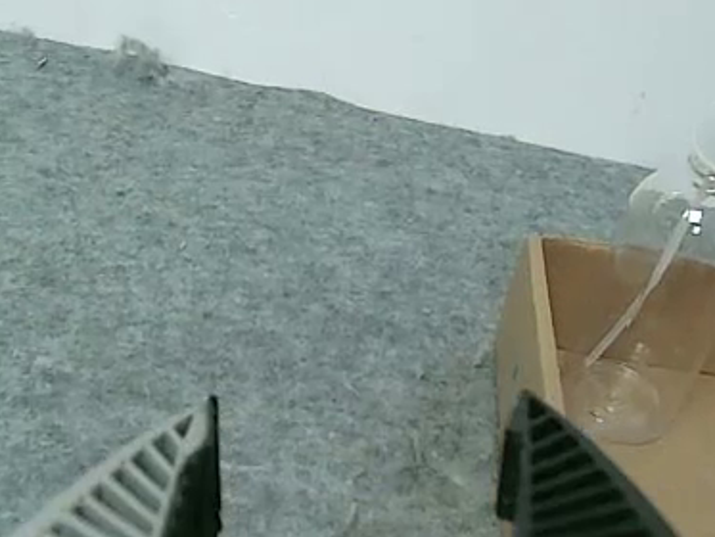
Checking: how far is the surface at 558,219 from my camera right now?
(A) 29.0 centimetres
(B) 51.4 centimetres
(B)
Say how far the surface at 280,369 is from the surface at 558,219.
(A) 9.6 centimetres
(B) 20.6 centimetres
(B)
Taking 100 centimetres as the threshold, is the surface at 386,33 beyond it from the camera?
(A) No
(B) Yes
(A)
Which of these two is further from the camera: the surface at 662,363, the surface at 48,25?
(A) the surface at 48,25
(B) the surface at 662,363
(A)
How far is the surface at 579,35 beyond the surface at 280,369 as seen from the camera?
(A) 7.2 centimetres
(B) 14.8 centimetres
(B)
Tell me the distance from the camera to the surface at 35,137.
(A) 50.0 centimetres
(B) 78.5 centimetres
(A)
